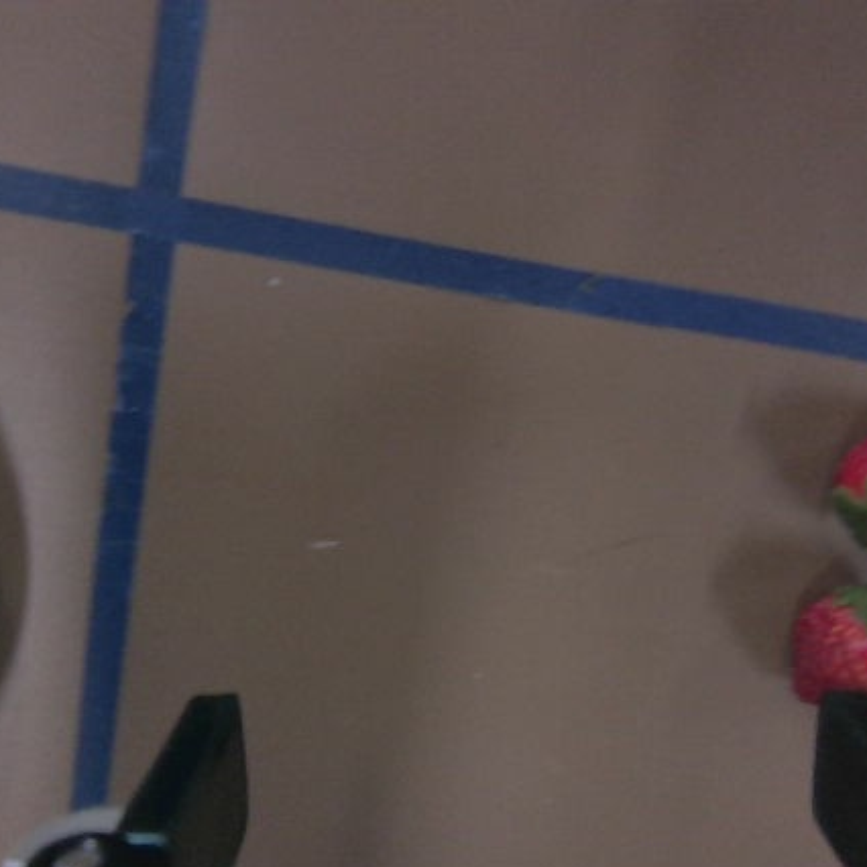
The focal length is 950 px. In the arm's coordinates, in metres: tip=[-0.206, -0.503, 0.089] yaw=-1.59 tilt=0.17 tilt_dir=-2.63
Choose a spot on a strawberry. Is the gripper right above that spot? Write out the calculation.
Strawberry: at (863, 636)
Spot straight below the gripper: (478, 515)
Error right in the picture ≈ 0.094 m
Error up in the picture ≈ -0.029 m
Picture right, in the arm's axes = (cos(yaw), sin(yaw)) = (cos(-1.59), sin(-1.59)) = (-0.019, -1.000)
Picture up, in the arm's axes = (-sin(yaw), cos(yaw)) = (1.000, -0.019)
Move = error right * picture right + error up * picture up = 0.094 * (-0.019, -1.000) + (-0.029) * (1.000, -0.019) = (-0.031, -0.093) m
Goal = tip + move = (-0.206, -0.503) + (-0.031, -0.093) = (-0.237, -0.596) m
Distance to move = sqrt((-0.031)^2 + (-0.093)^2) = 0.098 m
Lined up (within 0.02 m)? 0.098 >= 0.02, so no
